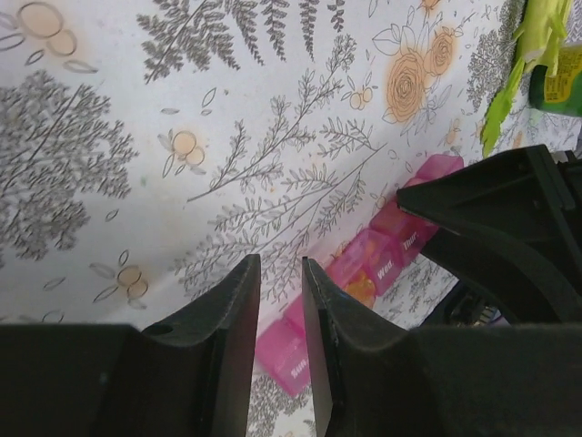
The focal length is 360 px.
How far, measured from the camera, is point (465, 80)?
0.878 feet

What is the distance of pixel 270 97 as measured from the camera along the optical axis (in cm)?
16.7

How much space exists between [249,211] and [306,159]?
0.140 ft

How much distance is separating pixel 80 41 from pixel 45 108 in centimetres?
2.5

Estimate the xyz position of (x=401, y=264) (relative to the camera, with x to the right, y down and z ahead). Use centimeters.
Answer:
(8.0, 2.9, 24.3)

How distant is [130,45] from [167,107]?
0.081 feet

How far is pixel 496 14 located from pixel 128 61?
0.909 ft

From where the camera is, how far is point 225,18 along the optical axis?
0.469 feet

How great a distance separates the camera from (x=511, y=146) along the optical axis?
0.360 metres

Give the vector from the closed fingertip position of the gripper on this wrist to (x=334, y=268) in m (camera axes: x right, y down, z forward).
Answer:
(0.033, 0.011, 0.076)

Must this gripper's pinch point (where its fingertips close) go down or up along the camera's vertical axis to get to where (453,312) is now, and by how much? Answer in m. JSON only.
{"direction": "down", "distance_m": 0.081}

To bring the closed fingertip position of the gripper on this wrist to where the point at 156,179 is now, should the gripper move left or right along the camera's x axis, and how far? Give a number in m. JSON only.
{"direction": "left", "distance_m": 0.051}

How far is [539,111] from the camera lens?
378 mm

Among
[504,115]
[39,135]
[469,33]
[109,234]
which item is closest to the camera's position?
[39,135]

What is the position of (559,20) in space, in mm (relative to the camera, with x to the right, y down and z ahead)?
(211, -154, 271)

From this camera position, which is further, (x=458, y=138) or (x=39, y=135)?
(x=458, y=138)

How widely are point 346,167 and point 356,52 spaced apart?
64 mm

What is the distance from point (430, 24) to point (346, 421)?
0.793 ft

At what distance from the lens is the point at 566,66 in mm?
313

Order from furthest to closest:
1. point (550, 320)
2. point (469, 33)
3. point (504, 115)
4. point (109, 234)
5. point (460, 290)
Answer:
point (460, 290) > point (504, 115) > point (469, 33) > point (550, 320) > point (109, 234)

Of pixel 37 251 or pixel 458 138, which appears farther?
pixel 458 138

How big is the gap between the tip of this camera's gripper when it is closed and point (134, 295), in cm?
6.6

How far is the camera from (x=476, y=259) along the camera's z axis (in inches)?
9.40

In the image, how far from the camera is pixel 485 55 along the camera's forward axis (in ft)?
0.901

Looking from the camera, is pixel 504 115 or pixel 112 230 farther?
pixel 504 115

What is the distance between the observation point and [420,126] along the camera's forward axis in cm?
24.9

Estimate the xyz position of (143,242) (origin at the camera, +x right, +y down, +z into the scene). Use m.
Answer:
(-0.060, 0.009, 0.151)
